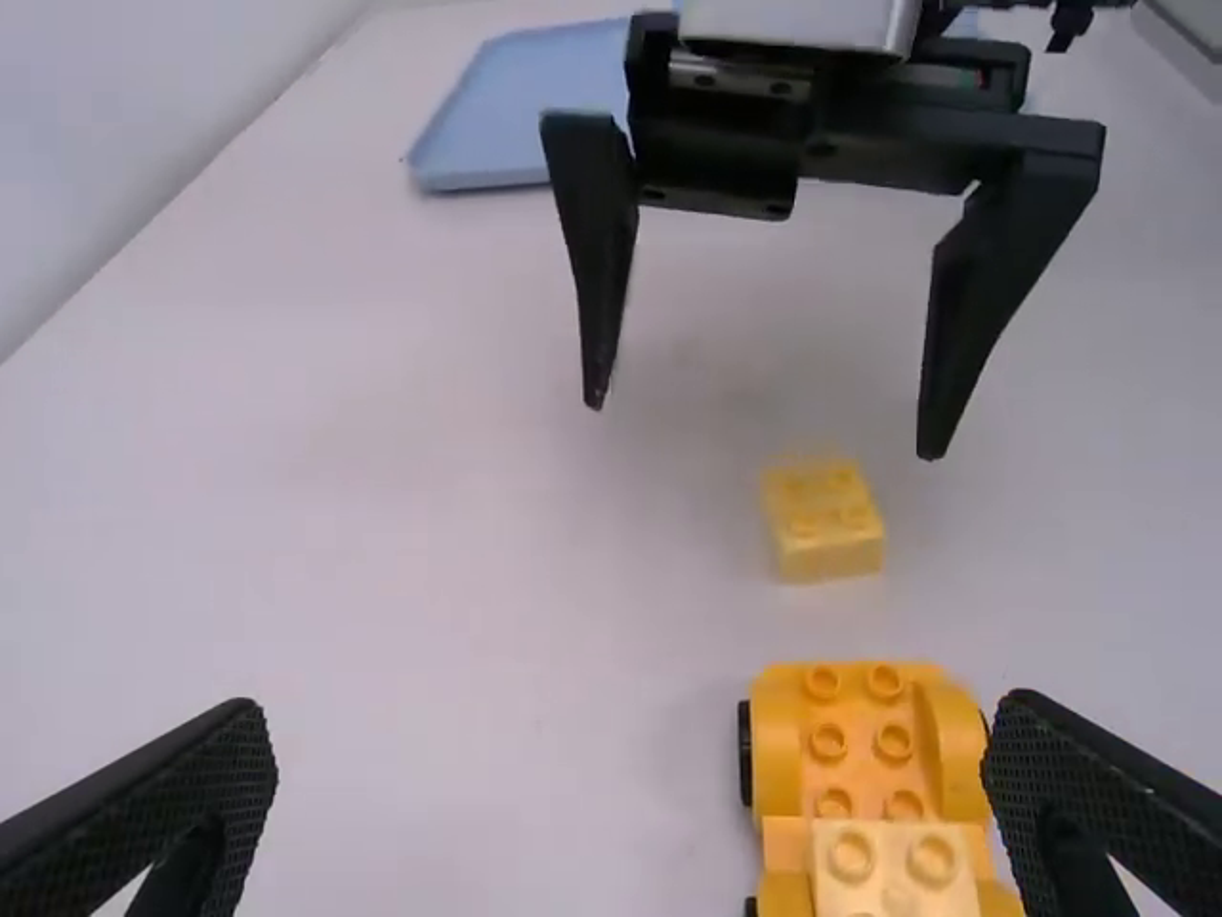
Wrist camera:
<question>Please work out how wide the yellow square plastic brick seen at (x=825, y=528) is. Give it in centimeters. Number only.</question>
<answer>3.4</answer>
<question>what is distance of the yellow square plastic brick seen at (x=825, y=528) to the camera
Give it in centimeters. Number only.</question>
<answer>23.7</answer>
